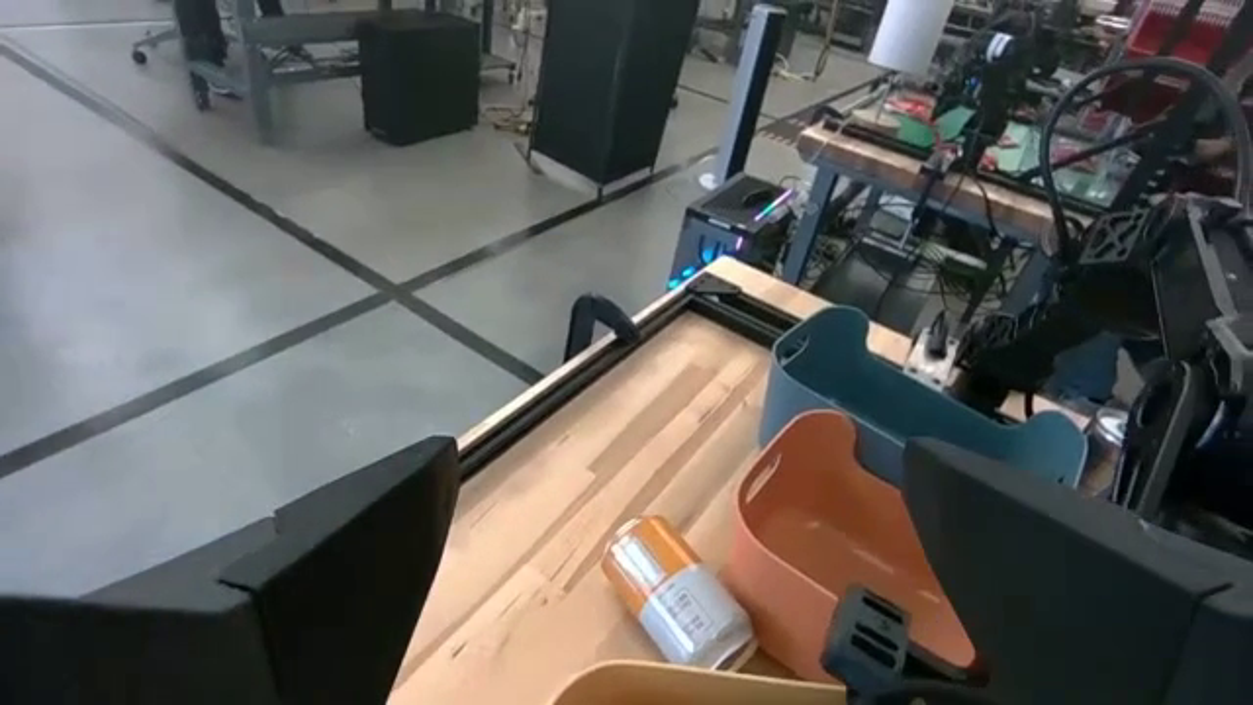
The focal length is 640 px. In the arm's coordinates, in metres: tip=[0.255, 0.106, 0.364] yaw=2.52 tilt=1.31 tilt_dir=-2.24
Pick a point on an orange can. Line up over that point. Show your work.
Orange can: pixel (676, 598)
Where the gripper would land: below the picture
Error right in the picture ≈ 0.067 m
Error up in the picture ≈ 0.191 m
Picture right, in the arm's axes = (cos(yaw), sin(yaw)) = (cos(2.52), sin(2.52)) = (-0.813, 0.582)
Picture up, in the arm's axes = (-sin(yaw), cos(yaw)) = (-0.582, -0.813)
Move = error right × picture right + error up × picture up = 0.067 × (-0.813, 0.582) + 0.191 × (-0.582, -0.813) = (-0.166, -0.116) m
Target = tip + move = (0.255, 0.106) + (-0.166, -0.116) = (0.089, -0.010) m
Length of the move = √((-0.166)² + (-0.116)²) = 0.203 m
Lined up before moving (within 0.02 m)? 0.203 ≥ 0.02, so no
